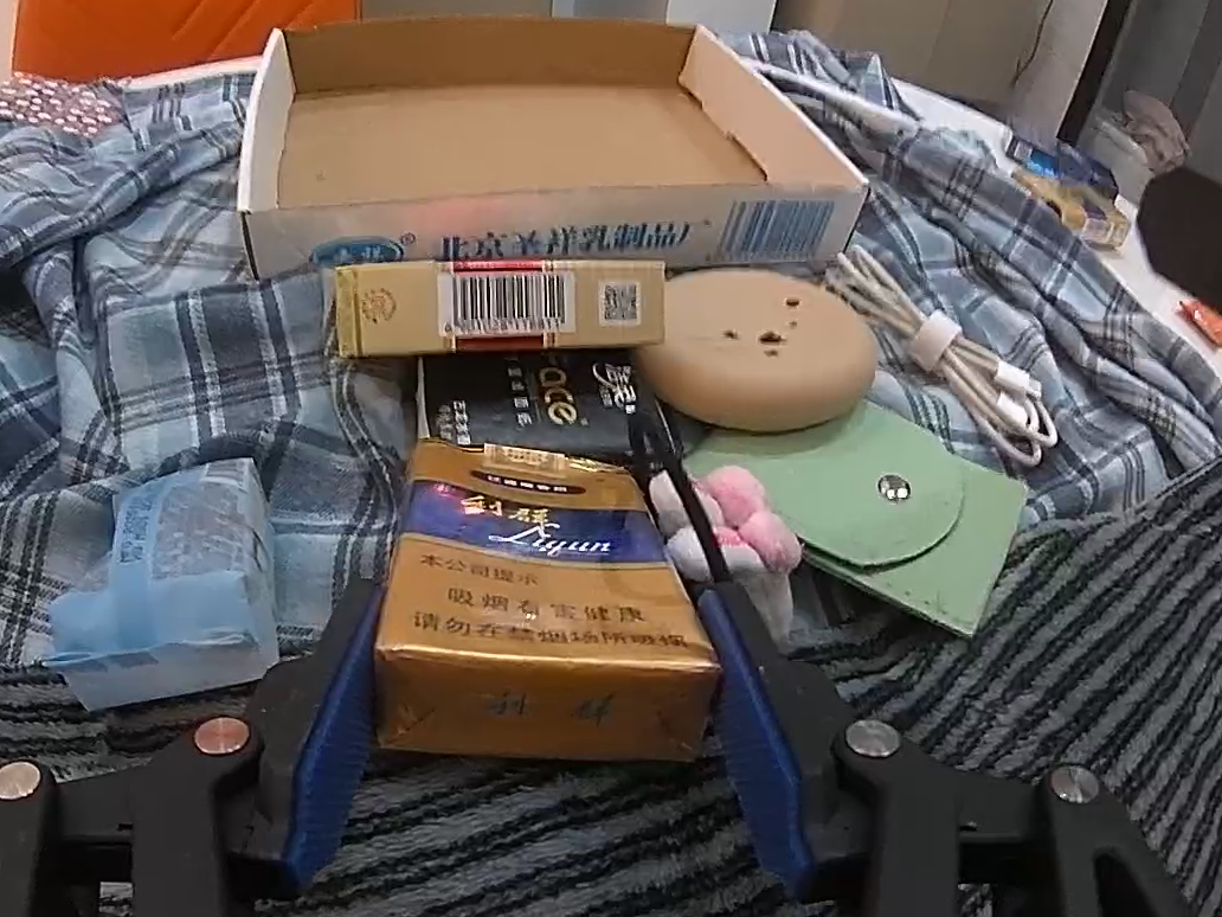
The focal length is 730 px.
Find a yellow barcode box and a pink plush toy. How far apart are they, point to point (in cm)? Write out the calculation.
Yellow barcode box: pixel (501, 309), depth ≈ 18.6 cm
Pink plush toy: pixel (738, 538), depth ≈ 15.9 cm
Difference across the image ≈ 7.7 cm
Depth difference = 18.6 − 15.9 = 2.7 cm
Straight-line distance = √(difference across the image² + depth difference²) = √(7.7² + 2.7²) = 8.2 cm
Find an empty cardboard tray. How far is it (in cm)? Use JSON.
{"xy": [531, 153], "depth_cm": 33.0}
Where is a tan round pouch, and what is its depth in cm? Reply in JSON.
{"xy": [761, 354], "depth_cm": 20.9}
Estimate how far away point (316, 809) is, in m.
0.07
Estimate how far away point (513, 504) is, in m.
0.14
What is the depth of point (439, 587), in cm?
11.2
